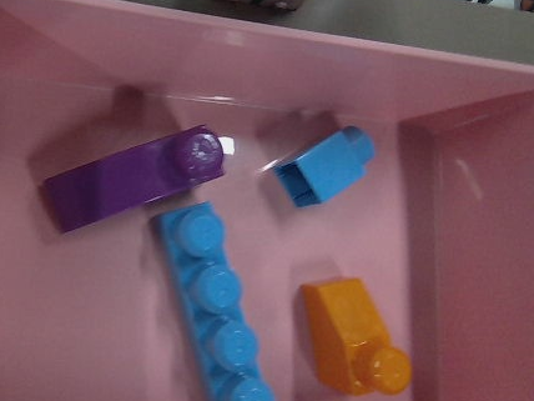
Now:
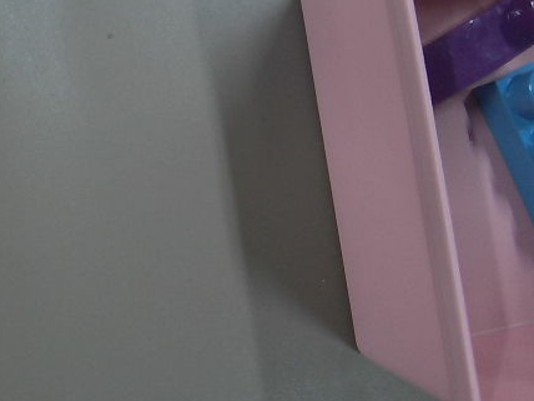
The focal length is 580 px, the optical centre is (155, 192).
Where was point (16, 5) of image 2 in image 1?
out of view
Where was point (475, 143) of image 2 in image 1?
[146, 269]
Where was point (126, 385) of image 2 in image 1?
out of view
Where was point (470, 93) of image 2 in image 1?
[150, 220]
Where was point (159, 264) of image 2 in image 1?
out of view
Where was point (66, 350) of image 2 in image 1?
out of view
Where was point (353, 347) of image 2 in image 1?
out of view
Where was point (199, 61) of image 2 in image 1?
out of view
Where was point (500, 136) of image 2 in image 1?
[169, 268]
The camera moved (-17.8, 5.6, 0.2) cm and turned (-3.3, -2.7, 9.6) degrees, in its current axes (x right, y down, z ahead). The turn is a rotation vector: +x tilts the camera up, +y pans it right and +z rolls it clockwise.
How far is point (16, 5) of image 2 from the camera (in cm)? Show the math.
Match in image 1: out of view, so can't triangulate
Estimated depth ≈ 30.7 cm
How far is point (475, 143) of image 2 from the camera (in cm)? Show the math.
Match in image 1: (146, 269)
Lens distortion: small
Corrected for the turn = (146, 269) rotated by (3.3, 2.7, -9.6) degrees = (183, 234)
Disparity in x = 183 - 475 = -292 px
Pixels from centre = 183 - 155 = 28 px
Depth = (focal length × move right - pixels from centre × move ahead) / disparity = (580 × (-17.8) - 28 × 0.2) / (-292) = (-10324 - 5.6) / (-292) = -10329.6 / (-292) = 35.4 cm
